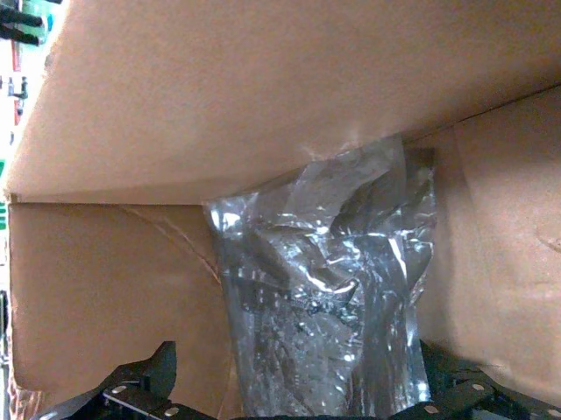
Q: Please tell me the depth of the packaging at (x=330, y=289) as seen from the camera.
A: Approx. 19.3 cm.
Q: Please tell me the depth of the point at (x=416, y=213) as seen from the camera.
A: Approx. 17.6 cm.
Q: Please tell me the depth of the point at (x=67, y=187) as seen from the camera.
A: Approx. 18.0 cm.
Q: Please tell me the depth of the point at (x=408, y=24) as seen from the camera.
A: Approx. 9.2 cm.
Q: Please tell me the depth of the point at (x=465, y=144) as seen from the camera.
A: Approx. 16.2 cm.
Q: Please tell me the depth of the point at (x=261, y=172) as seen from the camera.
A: Approx. 20.6 cm.
